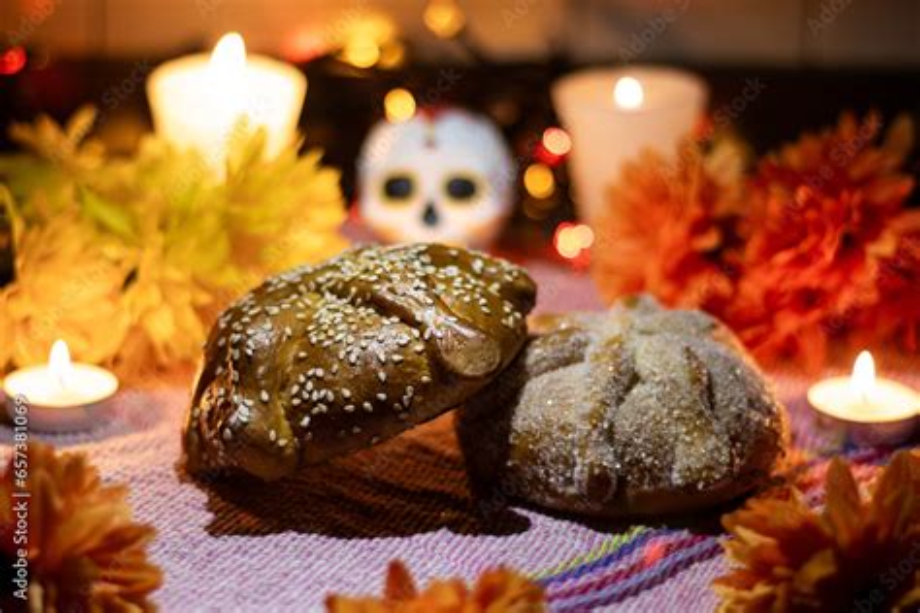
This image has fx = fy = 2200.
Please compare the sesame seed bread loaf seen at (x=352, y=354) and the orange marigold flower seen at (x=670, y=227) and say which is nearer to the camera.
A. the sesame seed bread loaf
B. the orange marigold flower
A
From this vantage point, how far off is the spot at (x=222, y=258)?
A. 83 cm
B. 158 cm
A
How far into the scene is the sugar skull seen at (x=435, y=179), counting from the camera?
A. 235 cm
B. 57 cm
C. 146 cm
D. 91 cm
D
